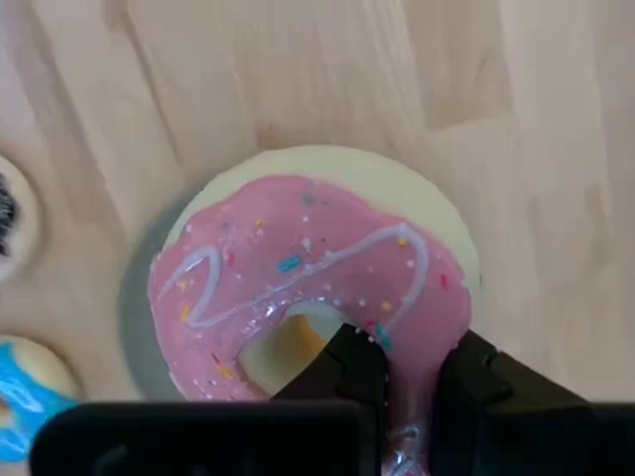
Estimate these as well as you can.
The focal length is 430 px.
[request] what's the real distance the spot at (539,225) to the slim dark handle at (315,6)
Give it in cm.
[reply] Not found.
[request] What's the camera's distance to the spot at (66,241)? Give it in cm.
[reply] 27.1
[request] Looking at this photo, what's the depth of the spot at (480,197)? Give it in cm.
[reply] 24.1
